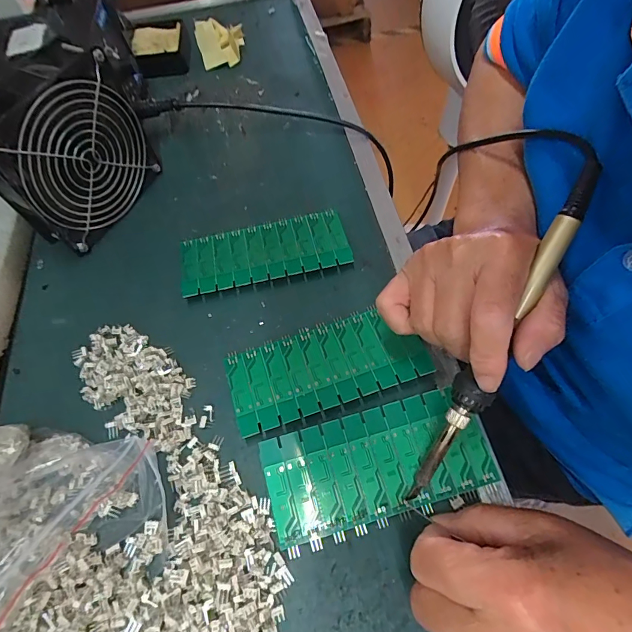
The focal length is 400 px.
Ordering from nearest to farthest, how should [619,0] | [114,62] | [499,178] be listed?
1. [619,0]
2. [499,178]
3. [114,62]

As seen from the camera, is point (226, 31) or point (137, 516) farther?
point (226, 31)

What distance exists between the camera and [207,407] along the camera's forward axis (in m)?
0.279

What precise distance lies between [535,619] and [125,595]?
0.687 feet

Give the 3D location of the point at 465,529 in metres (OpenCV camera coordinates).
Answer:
(0.078, 0.112, 0.211)

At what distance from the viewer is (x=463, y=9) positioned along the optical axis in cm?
52.7

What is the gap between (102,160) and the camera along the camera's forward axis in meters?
0.331

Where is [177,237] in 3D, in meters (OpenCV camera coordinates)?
(-0.123, -0.069, 0.356)

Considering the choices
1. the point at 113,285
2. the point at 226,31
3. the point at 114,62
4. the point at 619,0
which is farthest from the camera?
the point at 226,31

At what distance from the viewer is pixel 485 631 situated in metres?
0.160

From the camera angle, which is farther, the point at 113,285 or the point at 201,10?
the point at 201,10

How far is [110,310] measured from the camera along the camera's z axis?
0.321 metres

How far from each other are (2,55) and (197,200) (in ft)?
0.686

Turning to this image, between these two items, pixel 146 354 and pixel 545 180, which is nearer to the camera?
pixel 545 180

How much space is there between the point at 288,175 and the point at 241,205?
0.190 feet

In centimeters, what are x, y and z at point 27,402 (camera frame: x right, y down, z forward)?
(-20.8, 6.2, 29.0)

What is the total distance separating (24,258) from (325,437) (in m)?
0.294

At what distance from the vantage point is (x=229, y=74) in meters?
0.466

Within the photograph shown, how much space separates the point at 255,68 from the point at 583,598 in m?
0.533

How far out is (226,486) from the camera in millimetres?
256

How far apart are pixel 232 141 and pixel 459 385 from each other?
0.331 metres

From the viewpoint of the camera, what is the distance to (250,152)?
1.330ft

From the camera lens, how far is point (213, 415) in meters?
0.279
